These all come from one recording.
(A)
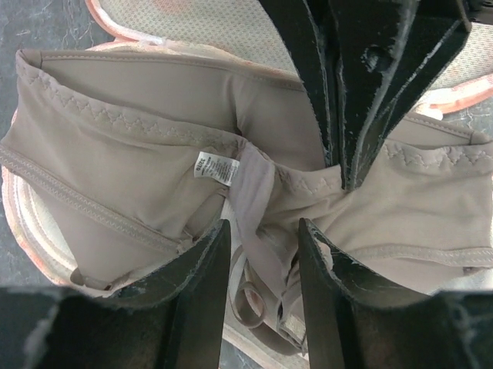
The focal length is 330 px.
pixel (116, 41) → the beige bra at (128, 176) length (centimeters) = 11.4
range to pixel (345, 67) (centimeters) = 9.8
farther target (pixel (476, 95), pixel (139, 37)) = pixel (139, 37)
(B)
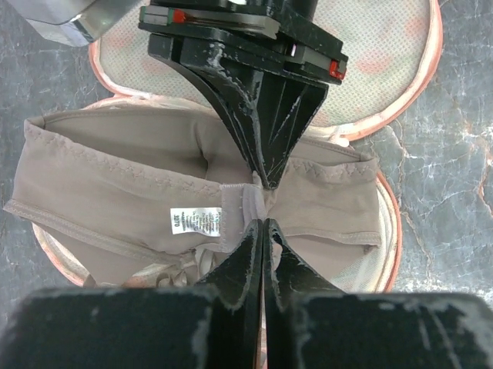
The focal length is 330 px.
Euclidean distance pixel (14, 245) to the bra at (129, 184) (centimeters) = 20.7
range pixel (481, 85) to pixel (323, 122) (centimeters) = 13.3
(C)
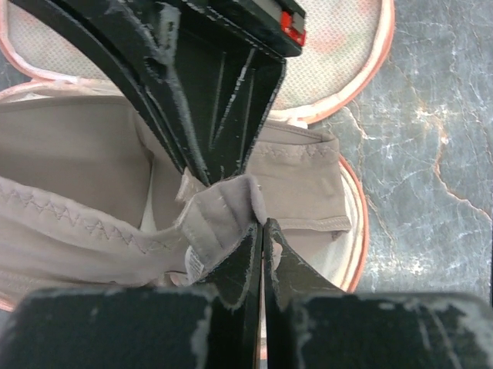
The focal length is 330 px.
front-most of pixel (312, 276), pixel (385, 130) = pixel (312, 276)
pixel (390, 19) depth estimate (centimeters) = 25.5
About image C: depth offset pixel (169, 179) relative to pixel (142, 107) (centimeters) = 10.7
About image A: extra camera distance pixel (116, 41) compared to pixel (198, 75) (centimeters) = 3.7
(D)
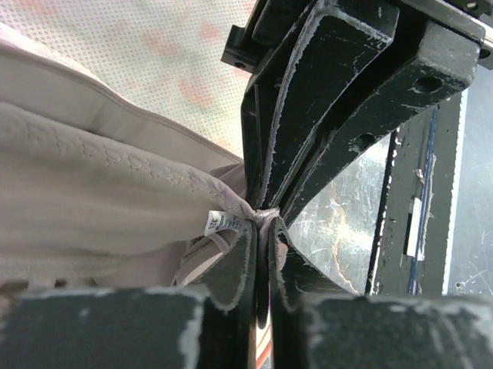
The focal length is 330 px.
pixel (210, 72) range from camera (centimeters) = 28.1
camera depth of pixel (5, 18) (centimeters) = 22.0
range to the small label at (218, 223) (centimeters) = 15.9
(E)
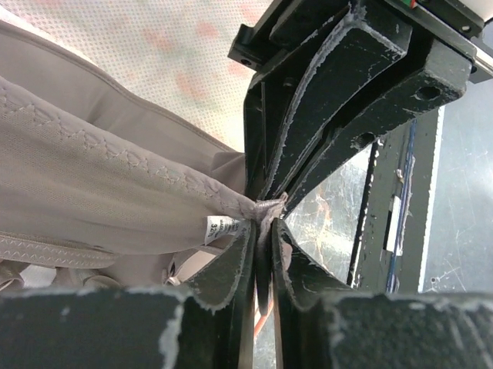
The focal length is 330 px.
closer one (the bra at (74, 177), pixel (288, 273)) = pixel (288, 273)
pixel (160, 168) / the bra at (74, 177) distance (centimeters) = 3.9
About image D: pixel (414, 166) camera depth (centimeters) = 38.9
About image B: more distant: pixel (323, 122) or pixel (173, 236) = pixel (323, 122)
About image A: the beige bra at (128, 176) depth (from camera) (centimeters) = 17.8
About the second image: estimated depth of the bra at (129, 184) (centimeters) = 23.0
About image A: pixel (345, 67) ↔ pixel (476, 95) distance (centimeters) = 13.6
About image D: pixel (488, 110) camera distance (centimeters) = 48.6
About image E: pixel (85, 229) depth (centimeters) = 16.8
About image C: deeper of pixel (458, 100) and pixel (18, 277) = pixel (458, 100)
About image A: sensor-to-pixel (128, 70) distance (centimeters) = 19.8
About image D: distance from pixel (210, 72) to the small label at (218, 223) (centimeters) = 16.7
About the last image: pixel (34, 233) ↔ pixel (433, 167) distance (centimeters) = 46.9
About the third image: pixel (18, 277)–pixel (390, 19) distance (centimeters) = 30.4
